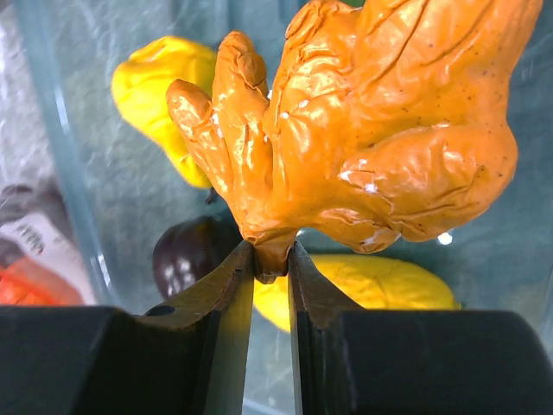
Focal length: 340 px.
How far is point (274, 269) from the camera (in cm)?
13.5
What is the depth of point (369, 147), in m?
0.095
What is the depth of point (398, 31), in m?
0.082
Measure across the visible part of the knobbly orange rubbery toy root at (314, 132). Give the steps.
Physical size ≈ 10.6 cm
Edge pixels: (194, 160), (508, 88)
Size in the image = √((508 - 194)² + (160 - 88)²) = 322 px
